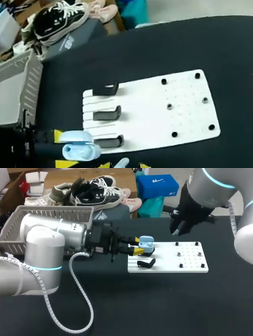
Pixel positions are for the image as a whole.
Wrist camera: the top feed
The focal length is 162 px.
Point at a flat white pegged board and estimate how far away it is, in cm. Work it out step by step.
Pixel: (168, 111)
Edges: (141, 79), (155, 148)
Size in pixels = √((155 − 141)² + (148 − 79)²) = 70 px
Actual size ≈ 15.7 cm
Depth = focal length × actual size ÷ size in pixels = 162 × 15.7 ÷ 70 = 36.3 cm
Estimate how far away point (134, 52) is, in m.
0.417
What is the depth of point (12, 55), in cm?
128.7
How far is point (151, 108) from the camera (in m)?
0.345
